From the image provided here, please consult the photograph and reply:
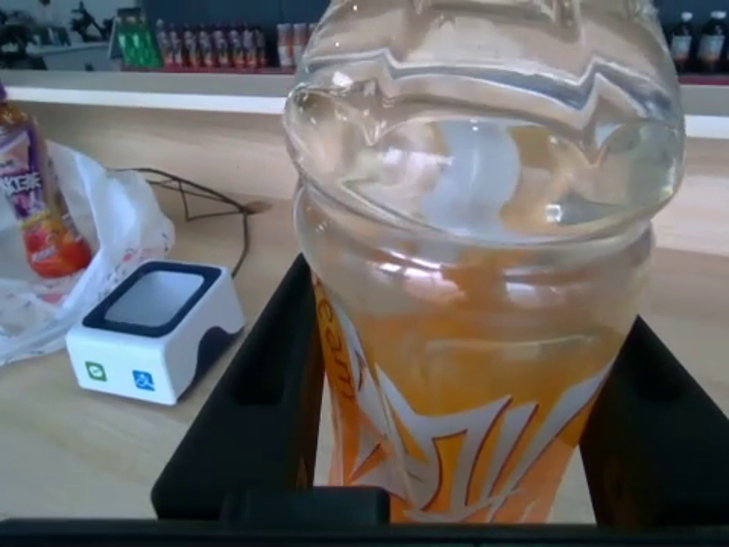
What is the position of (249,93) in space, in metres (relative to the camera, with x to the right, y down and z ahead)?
(-0.134, -0.213, 0.601)

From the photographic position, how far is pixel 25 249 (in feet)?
2.20

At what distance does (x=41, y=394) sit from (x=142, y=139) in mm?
522

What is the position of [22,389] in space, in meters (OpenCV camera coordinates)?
(-0.298, 0.102, 0.461)

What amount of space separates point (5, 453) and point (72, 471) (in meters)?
0.07

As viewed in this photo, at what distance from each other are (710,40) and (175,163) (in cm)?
152.8

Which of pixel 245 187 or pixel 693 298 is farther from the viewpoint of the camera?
pixel 245 187

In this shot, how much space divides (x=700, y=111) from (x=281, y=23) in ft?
6.48

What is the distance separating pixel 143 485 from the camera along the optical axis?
365 mm

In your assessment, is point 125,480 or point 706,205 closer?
point 125,480

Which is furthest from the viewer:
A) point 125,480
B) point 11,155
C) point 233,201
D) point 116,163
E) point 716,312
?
point 116,163

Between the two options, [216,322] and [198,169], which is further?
[198,169]

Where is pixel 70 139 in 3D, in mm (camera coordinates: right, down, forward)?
(-522, -241, 932)

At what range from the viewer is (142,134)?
0.84 m

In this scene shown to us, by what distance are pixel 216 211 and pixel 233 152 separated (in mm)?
97

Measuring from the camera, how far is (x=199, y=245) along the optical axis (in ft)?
2.21

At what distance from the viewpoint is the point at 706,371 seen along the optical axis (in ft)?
1.28

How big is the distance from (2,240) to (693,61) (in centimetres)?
175.2

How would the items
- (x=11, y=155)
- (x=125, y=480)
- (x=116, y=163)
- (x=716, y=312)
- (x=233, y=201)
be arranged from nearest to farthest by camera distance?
(x=125, y=480) < (x=716, y=312) < (x=11, y=155) < (x=233, y=201) < (x=116, y=163)

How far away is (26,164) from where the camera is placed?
1.860 ft

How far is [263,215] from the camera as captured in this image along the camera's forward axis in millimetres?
734

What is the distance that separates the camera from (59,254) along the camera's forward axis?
0.62 m

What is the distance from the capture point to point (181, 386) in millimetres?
412
